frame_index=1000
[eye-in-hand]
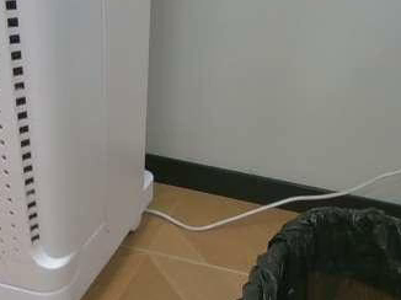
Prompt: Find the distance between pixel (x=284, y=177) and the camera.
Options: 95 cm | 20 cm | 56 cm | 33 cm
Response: 95 cm

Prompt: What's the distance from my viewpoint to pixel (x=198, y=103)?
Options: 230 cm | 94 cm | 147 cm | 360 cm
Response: 94 cm

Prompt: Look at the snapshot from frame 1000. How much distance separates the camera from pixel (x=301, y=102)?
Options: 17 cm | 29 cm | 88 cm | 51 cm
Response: 88 cm

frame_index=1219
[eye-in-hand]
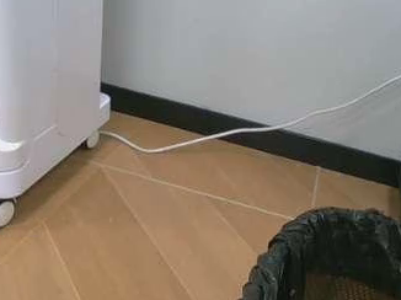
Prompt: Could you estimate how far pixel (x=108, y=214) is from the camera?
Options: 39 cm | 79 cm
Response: 79 cm

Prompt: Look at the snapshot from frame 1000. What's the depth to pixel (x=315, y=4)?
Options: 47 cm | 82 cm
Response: 82 cm

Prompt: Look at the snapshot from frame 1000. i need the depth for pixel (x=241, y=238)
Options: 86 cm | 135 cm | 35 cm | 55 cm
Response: 86 cm

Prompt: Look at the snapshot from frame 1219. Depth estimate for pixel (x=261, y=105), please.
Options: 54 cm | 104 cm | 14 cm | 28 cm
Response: 104 cm

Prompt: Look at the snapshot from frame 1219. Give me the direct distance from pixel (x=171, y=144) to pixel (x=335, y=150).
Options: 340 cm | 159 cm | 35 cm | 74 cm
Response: 35 cm

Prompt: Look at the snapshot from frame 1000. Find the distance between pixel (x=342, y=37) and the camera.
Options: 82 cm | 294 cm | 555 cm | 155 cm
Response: 82 cm

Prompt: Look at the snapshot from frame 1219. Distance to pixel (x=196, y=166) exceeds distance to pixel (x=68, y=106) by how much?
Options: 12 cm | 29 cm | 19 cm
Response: 19 cm

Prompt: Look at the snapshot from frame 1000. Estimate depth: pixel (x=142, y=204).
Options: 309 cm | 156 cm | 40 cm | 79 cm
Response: 79 cm

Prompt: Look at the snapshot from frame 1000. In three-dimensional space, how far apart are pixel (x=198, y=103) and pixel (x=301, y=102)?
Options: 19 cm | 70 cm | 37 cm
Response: 19 cm

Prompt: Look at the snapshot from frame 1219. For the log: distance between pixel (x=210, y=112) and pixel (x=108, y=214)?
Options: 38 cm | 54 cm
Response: 38 cm

